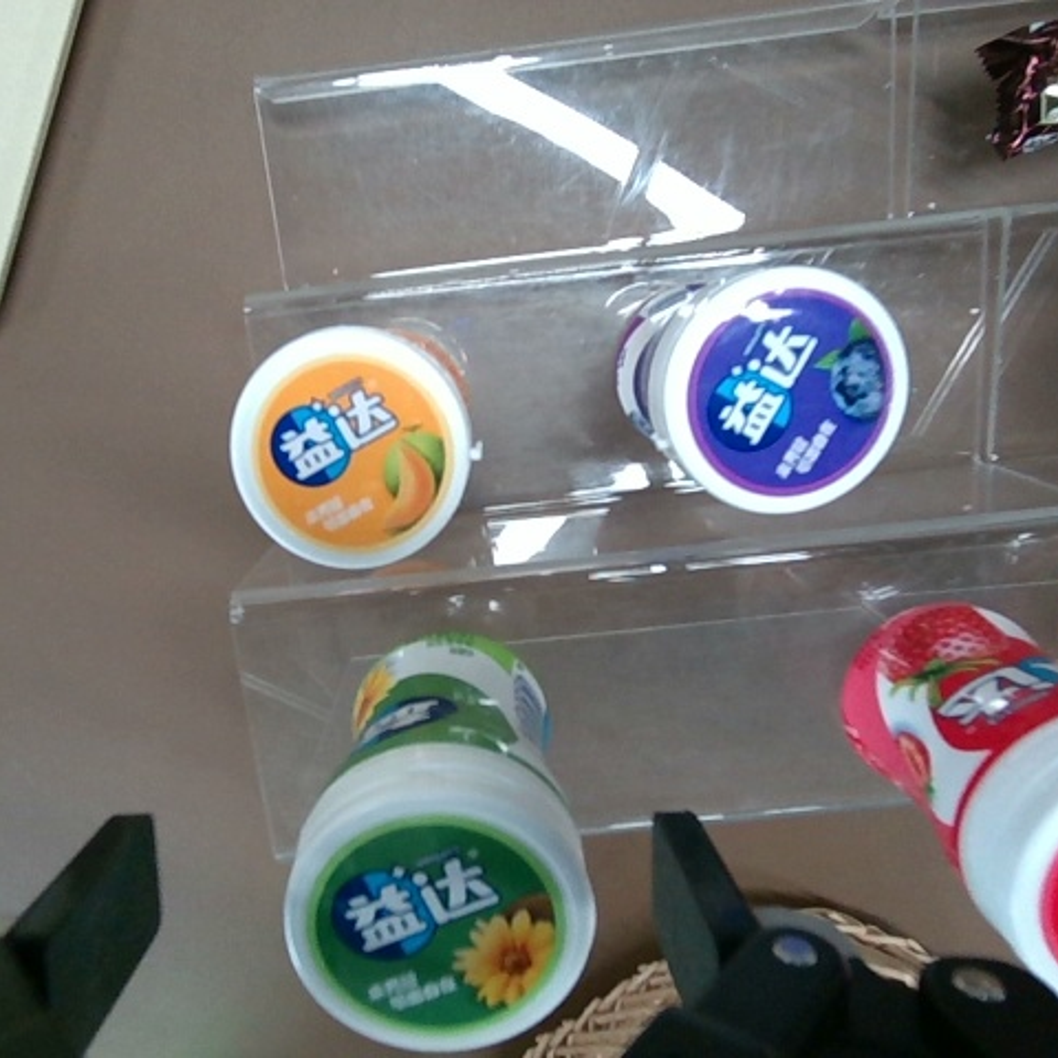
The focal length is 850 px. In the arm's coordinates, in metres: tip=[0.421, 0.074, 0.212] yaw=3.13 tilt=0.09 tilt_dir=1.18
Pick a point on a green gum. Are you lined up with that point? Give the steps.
Green gum: pixel (439, 893)
Where the gripper would land: (412, 821)
Error right in the image ~ 0.005 m
Error up in the image ~ -0.009 m
Image right, in the arm's axes = (cos(yaw), sin(yaw)) = (cos(3.13), sin(3.13)) = (-1.000, 0.012)
Image up, in the arm's axes = (-sin(yaw), cos(yaw)) = (-0.012, -1.000)
Move = error right * image right + error up * image up = 0.005 * (-1.000, 0.012) + (-0.009) * (-0.012, -1.000) = (-0.005, 0.009) m
Target = tip + move = (0.421, 0.074) + (-0.005, 0.009) = (0.416, 0.083) m
Distance to move = sqrt((-0.005)**2 + 0.009**2) = 0.010 m
Lined up (within 0.02 m)? 0.010 < 0.02, so yes
